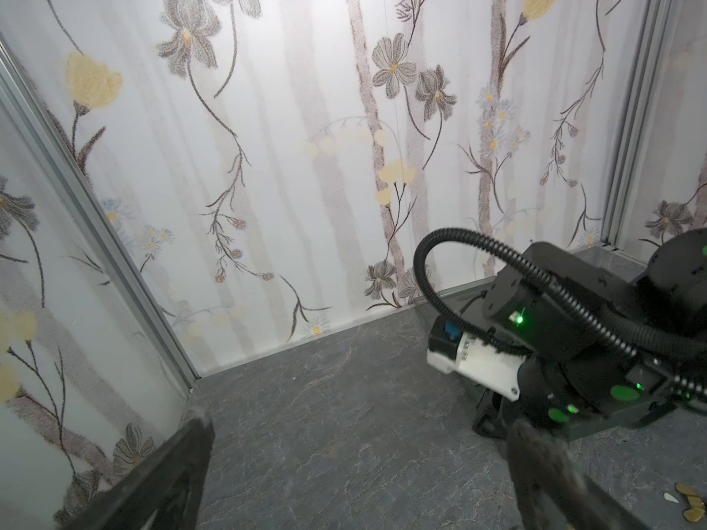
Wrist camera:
[request] Who's closer to the camera, point (226, 179) or point (573, 95)?
[reply] Point (226, 179) is nearer the lens.
[request] Please report the distance between the lens and point (350, 255). (Unit: cm)
[reply] Estimated at 71.6 centimetres.
[request] Could you estimate how far point (345, 426) is from the camera? (Unit: cm)
[reply] Maybe 52.5 centimetres.
[request] What's the distance to point (47, 39) from the camera position? (Unit: cm)
[reply] Depth: 44.3 centimetres.
